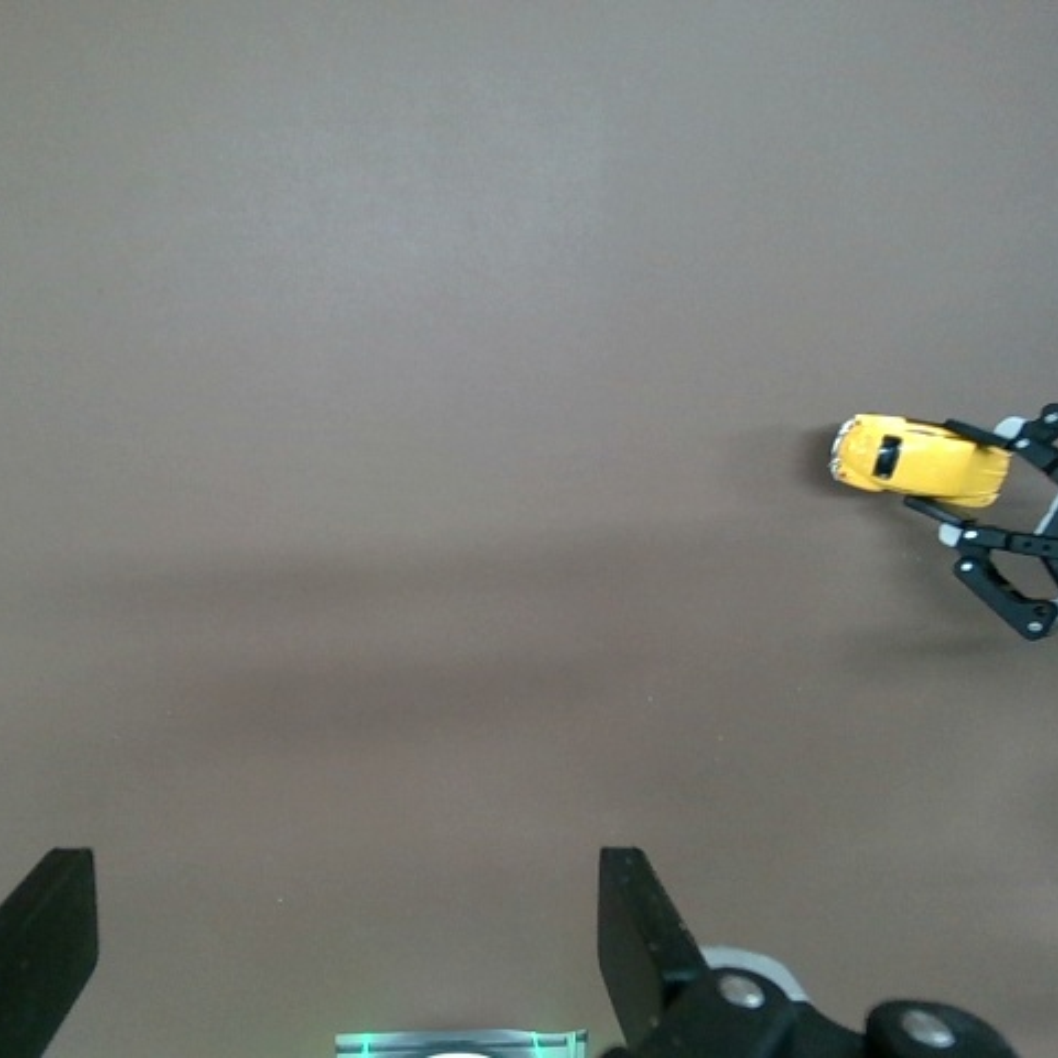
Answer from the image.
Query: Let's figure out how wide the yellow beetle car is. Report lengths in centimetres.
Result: 4.3 cm
